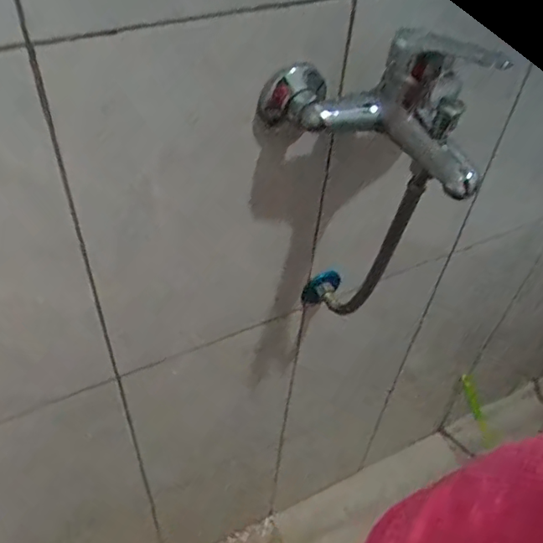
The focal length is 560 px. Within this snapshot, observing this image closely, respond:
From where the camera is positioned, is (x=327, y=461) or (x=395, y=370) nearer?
(x=395, y=370)

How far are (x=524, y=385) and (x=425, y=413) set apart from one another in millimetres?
265

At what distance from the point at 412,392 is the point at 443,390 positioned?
7.7 cm

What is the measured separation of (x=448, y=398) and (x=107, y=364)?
92.8cm

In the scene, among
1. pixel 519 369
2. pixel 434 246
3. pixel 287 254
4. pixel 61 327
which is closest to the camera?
pixel 61 327

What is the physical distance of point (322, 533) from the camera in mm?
1271

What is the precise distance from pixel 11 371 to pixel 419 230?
1.916 feet

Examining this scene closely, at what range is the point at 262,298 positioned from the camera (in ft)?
2.236

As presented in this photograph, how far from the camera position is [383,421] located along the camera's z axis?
132.0 cm

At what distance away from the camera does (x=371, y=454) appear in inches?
55.34

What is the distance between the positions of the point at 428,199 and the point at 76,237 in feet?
1.475

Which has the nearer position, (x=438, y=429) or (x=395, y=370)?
(x=395, y=370)

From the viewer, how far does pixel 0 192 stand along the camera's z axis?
40.9 cm

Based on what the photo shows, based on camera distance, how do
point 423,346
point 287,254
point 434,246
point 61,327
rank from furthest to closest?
point 423,346, point 434,246, point 287,254, point 61,327

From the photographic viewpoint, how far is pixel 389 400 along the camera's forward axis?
49.82 inches

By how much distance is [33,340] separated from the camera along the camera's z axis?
546mm

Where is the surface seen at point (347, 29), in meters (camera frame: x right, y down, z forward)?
(0.066, -0.209, 0.484)

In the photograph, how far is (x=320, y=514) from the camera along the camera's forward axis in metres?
1.277

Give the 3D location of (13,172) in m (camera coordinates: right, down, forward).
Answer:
(-0.186, -0.072, 0.404)

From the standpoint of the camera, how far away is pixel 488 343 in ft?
3.833

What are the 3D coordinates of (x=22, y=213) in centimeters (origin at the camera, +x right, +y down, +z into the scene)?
(-18.9, -4.4, 42.4)

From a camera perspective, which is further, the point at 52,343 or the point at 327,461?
the point at 327,461

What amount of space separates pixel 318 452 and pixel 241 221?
0.911m
